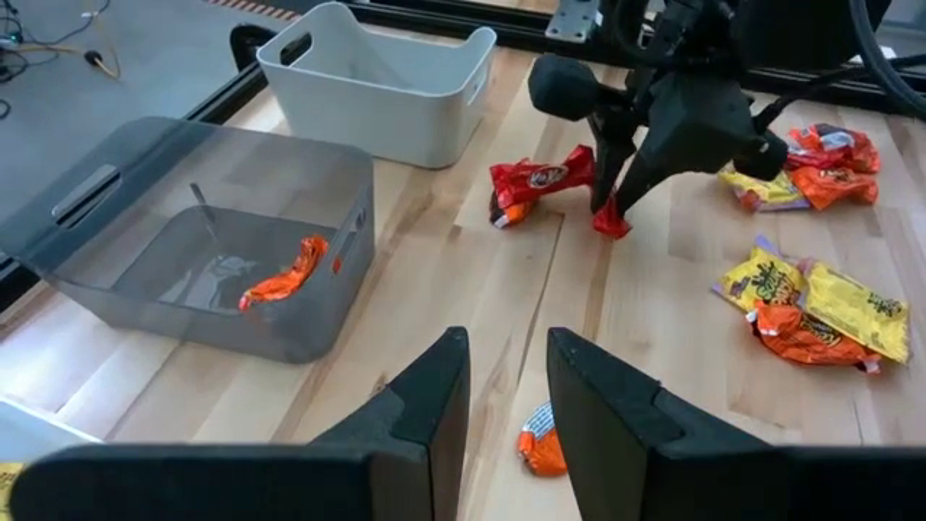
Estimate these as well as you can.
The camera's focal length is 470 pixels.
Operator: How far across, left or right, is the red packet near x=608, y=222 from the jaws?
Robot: 102mm right
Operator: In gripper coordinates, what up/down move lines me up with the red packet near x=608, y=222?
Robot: 41mm down
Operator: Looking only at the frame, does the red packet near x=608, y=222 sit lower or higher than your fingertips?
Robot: higher
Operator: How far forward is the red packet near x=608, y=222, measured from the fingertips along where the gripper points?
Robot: 270mm
